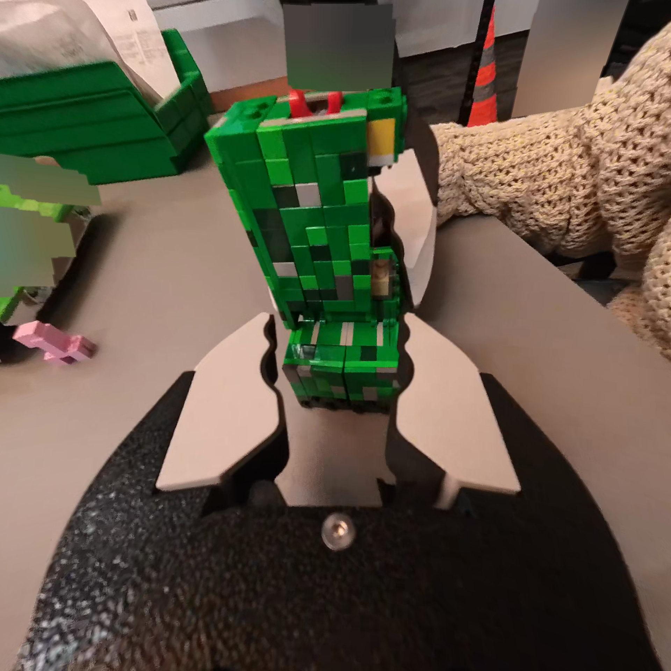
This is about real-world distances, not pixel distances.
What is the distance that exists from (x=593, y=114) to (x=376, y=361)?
286 millimetres

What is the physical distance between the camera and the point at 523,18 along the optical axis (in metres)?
2.96

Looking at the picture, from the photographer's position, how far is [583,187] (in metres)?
0.25

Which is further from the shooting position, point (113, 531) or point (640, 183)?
point (640, 183)

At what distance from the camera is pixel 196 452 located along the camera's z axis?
0.07 metres

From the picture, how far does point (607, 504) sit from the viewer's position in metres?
0.14

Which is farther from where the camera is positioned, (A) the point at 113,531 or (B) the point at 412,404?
(B) the point at 412,404

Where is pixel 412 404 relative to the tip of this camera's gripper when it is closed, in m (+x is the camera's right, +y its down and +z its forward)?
(0.021, 0.029, -0.064)

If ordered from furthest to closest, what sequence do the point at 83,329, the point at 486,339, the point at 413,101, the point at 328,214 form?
the point at 413,101, the point at 83,329, the point at 486,339, the point at 328,214

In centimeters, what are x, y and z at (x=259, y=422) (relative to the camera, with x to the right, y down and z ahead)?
(-2.0, 2.3, 7.4)

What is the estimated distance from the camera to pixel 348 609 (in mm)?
41

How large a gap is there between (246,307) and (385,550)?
0.22m

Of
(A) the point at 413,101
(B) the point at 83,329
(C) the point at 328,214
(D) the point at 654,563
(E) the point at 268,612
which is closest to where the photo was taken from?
(E) the point at 268,612

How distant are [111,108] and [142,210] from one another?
12.1 centimetres

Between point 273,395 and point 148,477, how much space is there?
0.03 m

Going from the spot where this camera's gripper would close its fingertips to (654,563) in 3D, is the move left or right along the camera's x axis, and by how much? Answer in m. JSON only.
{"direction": "right", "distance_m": 0.139}

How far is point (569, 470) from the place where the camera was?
0.06m

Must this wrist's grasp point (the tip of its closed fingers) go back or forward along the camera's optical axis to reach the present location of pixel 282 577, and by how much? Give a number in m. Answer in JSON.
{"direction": "back", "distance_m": 0.100}

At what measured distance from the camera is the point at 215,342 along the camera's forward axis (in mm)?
225

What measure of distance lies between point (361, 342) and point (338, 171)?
0.254 ft

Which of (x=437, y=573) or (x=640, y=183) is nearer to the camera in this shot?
(x=437, y=573)

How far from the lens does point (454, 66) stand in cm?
291.5

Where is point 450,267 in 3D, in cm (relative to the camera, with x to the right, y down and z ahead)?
(10.0, -5.9, 24.5)

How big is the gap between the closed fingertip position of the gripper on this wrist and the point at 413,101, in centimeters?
315.8

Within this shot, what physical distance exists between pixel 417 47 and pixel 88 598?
4.54 m

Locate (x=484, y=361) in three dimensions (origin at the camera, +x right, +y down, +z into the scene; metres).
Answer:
(0.100, 0.017, 0.189)

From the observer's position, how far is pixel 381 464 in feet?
0.52
